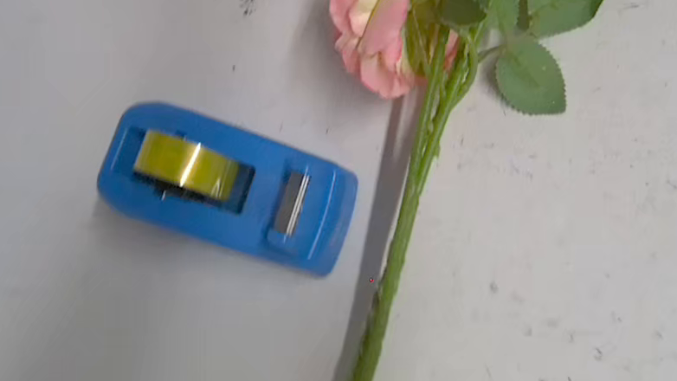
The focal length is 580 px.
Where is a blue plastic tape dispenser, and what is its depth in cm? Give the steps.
Location: (193, 174)
Opposite edges: (110, 146), (348, 226)
Apparent size = √((348 − 110)² + (226 − 146)²) = 251 px
Physical size ≈ 12.2 cm
Distance = focal length × physical size / apparent size = 580 × 12.2 / 251 = 28.2 cm
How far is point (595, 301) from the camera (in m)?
0.248
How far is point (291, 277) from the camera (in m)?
0.292
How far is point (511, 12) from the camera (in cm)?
26.7
